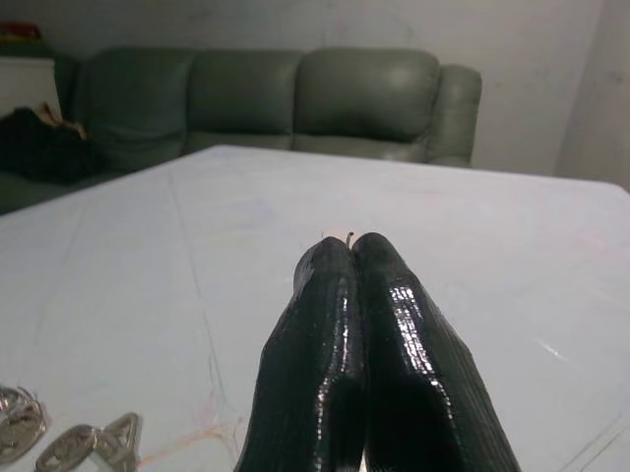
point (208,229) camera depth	446 millimetres
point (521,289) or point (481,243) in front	point (521,289)
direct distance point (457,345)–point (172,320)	261 millimetres
